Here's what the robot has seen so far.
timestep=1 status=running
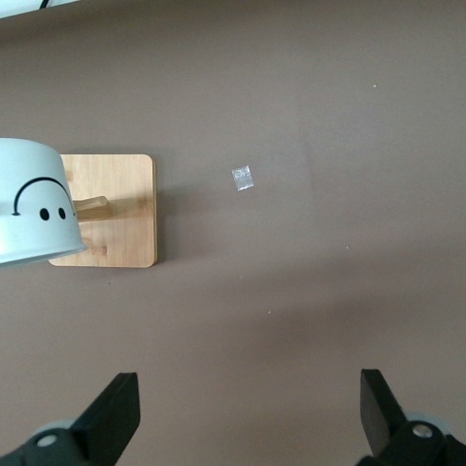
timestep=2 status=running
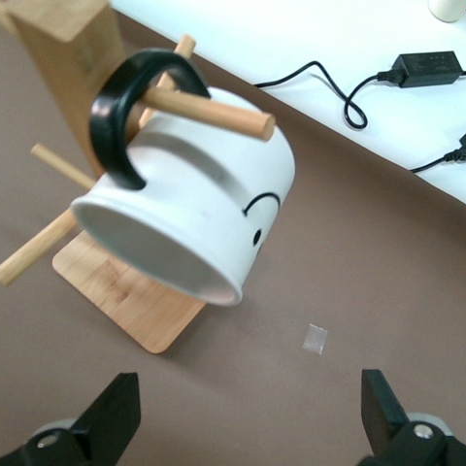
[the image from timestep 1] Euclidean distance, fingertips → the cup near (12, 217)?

211 mm.

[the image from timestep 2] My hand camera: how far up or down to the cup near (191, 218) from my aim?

Up: 70 mm.

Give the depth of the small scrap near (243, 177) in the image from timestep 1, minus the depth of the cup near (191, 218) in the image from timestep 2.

364 mm.

